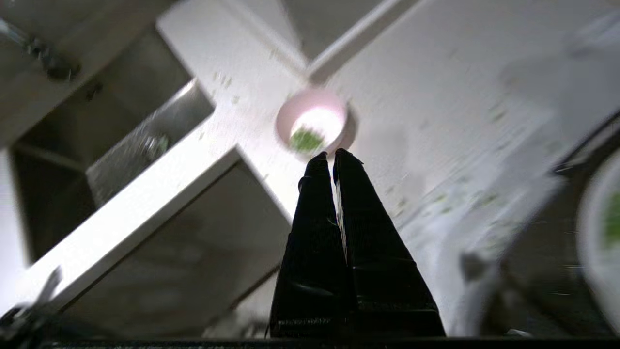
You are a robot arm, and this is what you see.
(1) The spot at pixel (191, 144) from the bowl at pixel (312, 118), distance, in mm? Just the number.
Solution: 247
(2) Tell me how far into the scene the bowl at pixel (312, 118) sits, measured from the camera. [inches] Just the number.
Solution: 22
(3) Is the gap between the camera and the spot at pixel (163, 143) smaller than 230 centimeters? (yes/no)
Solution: yes
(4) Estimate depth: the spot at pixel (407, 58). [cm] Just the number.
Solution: 53
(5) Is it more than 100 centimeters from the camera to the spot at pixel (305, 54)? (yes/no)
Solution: no
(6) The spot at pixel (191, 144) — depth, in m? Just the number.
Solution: 0.61
